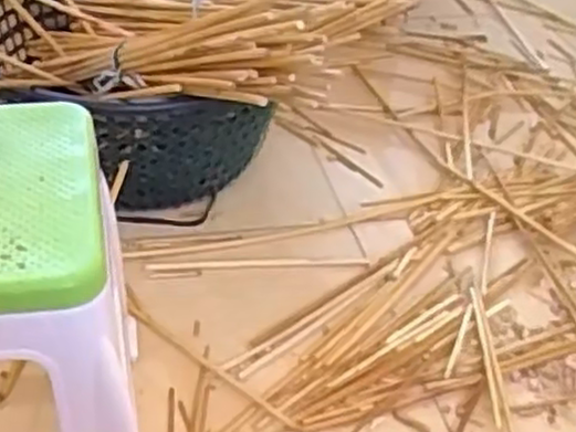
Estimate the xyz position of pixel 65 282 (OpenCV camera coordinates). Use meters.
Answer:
(-0.153, 0.046, 0.557)

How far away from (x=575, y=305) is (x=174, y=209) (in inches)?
20.85

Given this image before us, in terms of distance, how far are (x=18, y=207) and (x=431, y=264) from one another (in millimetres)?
645

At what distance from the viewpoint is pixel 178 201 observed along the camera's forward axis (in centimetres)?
117.0

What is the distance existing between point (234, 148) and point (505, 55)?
66.9cm

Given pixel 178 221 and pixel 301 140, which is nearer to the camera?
pixel 178 221

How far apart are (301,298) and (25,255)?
52.8 centimetres

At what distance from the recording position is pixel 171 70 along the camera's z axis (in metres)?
0.989

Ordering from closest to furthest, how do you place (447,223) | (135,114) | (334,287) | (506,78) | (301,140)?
1. (135,114)
2. (334,287)
3. (447,223)
4. (301,140)
5. (506,78)

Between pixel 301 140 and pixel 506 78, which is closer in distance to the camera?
pixel 301 140

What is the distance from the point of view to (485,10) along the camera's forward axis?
1775 millimetres

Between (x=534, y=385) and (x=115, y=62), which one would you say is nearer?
(x=534, y=385)

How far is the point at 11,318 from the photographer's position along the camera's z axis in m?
0.554

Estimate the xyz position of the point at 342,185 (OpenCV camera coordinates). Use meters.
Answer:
(0.079, -0.048, 1.256)

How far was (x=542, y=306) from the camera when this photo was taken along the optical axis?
3.527 feet

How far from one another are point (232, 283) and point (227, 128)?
0.205 metres

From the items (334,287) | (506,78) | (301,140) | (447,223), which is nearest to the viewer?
(334,287)

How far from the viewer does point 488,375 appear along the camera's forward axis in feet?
3.213

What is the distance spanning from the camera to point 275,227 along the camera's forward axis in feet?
3.796

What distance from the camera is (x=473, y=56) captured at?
1.588 meters

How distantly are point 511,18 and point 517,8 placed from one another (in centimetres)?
3.7

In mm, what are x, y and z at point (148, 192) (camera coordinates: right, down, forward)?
(-199, -33, 1157)

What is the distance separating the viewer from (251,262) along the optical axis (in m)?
1.103
